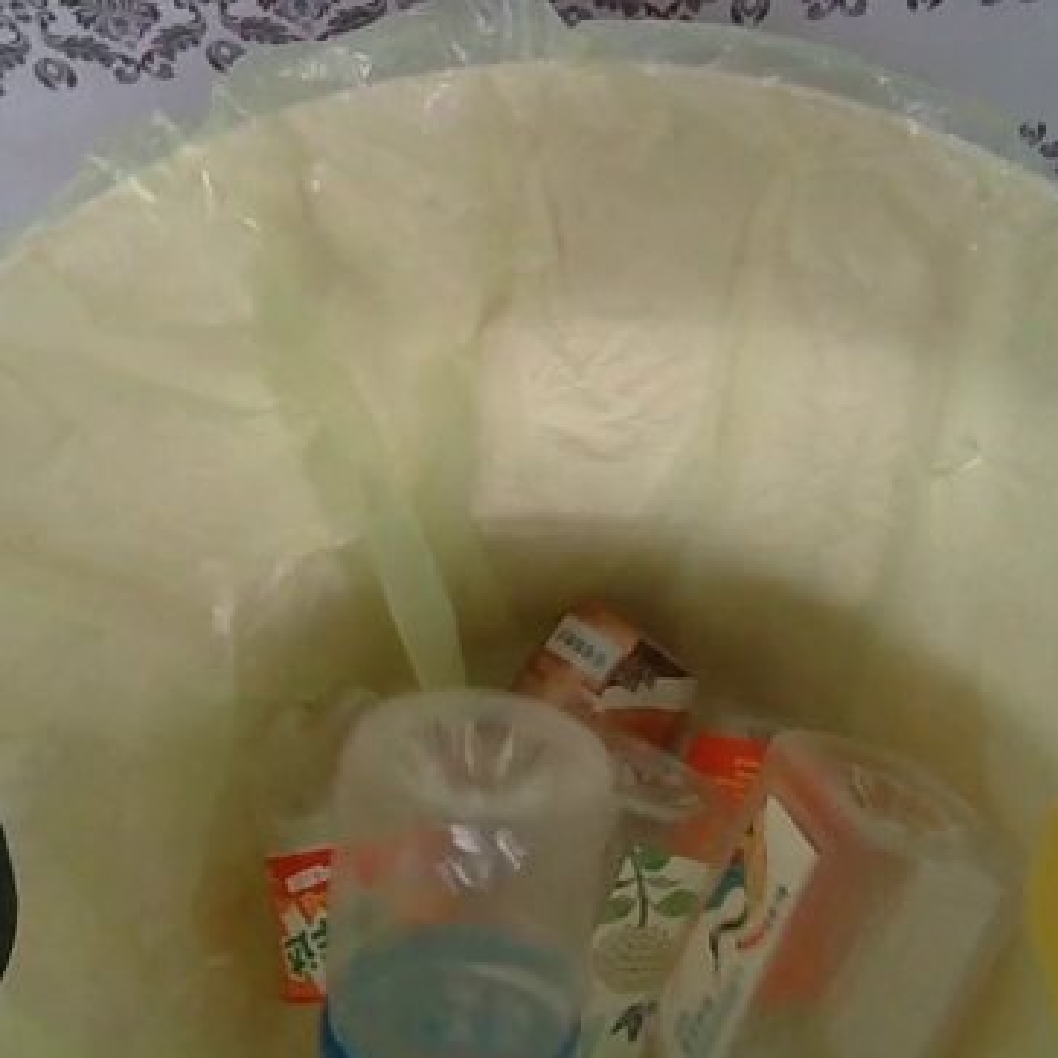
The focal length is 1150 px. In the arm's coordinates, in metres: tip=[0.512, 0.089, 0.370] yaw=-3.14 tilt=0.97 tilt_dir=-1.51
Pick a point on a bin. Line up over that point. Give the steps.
Bin: at (745, 356)
Going straight down, the gripper lands at: (588, 1009)
Error right in the image ≈ 0.045 m
Error up in the image ≈ 0.132 m
Image right, in the arm's axes = (cos(yaw), sin(yaw)) = (cos(-3.14), sin(-3.14)) = (-1.000, -0.002)
Image up, in the arm's axes = (-sin(yaw), cos(yaw)) = (0.002, -1.000)
Move = error right × image right + error up × image up = 0.045 × (-1.000, -0.002) + 0.132 × (0.002, -1.000) = (-0.045, -0.132) m
Goal = tip + move = (0.512, 0.089) + (-0.045, -0.132) = (0.467, -0.043) m
Length of the move = √((-0.045)² + (-0.132)²) = 0.139 m
Lined up before moving (within 0.02 m)? 0.139 ≥ 0.02, so no
